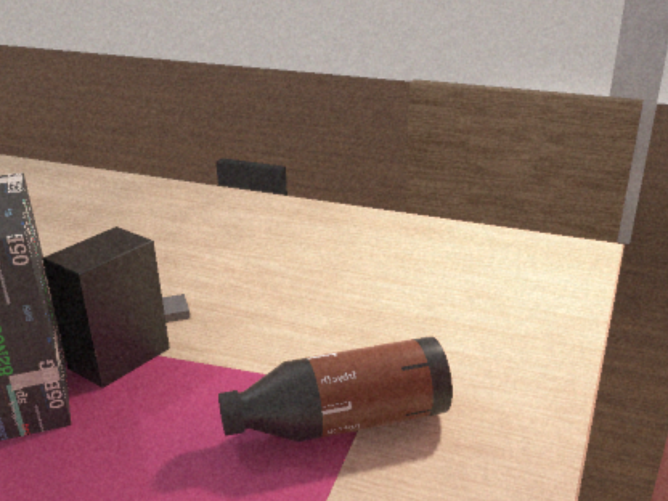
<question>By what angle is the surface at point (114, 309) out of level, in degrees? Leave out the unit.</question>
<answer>90</answer>
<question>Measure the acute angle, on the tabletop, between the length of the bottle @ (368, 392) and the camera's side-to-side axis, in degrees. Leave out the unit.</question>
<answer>16</answer>
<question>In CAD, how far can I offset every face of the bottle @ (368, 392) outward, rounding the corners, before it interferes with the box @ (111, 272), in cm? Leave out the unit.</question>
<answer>11.4</answer>
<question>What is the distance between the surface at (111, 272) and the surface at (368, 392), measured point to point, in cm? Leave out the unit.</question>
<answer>21.5</answer>
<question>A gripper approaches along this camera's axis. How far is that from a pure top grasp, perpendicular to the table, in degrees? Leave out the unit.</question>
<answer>64</answer>
